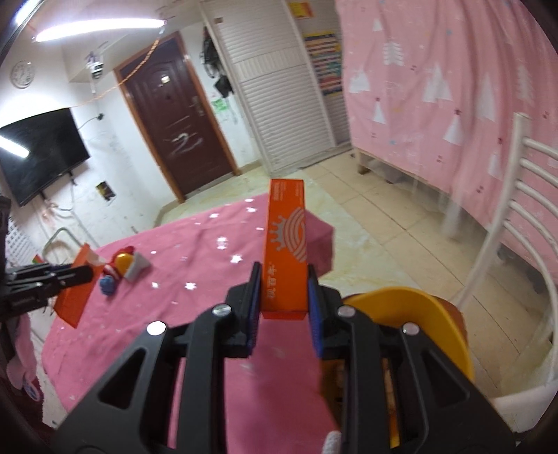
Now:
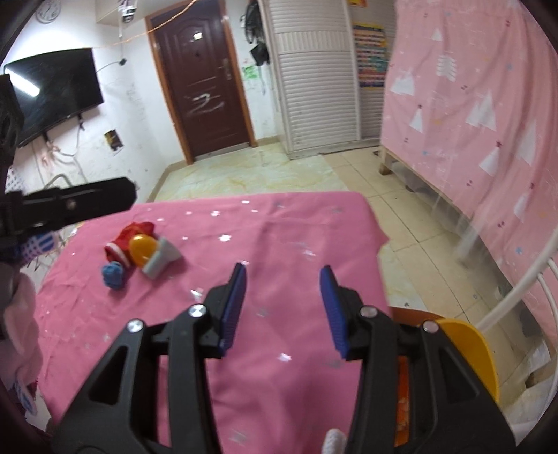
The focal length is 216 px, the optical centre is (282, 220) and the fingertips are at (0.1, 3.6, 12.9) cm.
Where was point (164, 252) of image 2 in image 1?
[138, 262]
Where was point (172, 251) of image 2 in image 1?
[143, 261]
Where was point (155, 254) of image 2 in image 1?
[131, 264]
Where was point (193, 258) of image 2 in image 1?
[158, 264]
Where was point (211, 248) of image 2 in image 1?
[169, 255]
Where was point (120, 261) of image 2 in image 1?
[111, 274]
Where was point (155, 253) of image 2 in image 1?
[131, 263]
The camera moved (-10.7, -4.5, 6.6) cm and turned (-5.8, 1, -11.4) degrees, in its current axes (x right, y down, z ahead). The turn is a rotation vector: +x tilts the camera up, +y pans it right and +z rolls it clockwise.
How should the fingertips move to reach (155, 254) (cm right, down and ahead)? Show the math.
Same point in image 1: (131, 264)
Lens distortion: large, but it has little effect on this depth
Without the rotation = (131, 264) rotated by (5.8, -1, 11.4) degrees = (123, 211)
Parallax in y = 211 - 254 = -43 px
Pixels from centre = 211 - 220 = -9 px
Depth = (focal length * move down - pixels from centre * move ahead) / parallax = (216 * (-4.5) - (-9) * 6.6) / (-43) = (-972 - (-59.4)) / (-43) = -912.6 / (-43) = 21.2 cm
Right of the camera ~ -14.4 cm
Down from the camera ~ 3.8 cm
Offset = (right, down, depth) - fingertips = (-14.4, 3.8, 21.2) - (0.1, 3.6, 12.9) = (-14.5, 0.2, 8.3) cm
Would closing now pinch that exact spot? no
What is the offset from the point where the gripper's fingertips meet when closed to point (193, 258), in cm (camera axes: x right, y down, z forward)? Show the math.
Same point in image 1: (158, 264)
Lens distortion: too large to triangulate
Depth by eye ~ 22.6 cm
Right of the camera ~ -10.0 cm
Down from the camera ~ 4.3 cm
Offset = (right, down, depth) - fingertips = (-10.0, 4.3, 22.6) - (0.1, 3.6, 12.9) = (-10.1, 0.7, 9.7) cm
Would closing now pinch that exact spot? no
